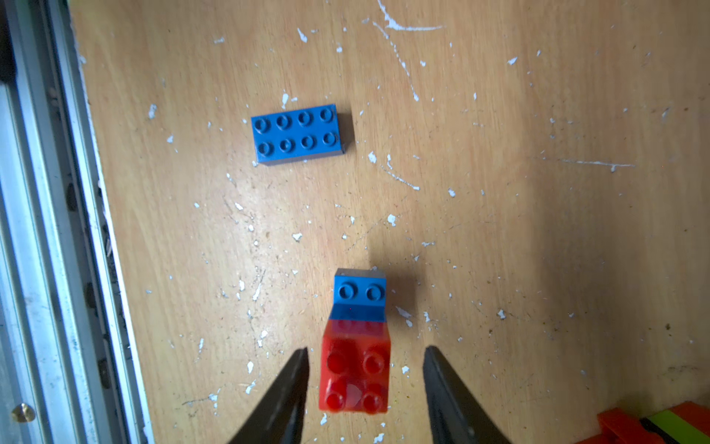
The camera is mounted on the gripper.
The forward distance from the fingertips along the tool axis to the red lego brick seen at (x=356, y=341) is 1.3 cm.
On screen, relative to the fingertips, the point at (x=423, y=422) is lower.
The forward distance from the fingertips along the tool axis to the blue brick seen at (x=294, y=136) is 12.4 cm.
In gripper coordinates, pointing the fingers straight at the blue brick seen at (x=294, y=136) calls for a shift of 4.9 cm left and 5.8 cm up.
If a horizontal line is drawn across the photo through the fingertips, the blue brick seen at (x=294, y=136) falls above it.
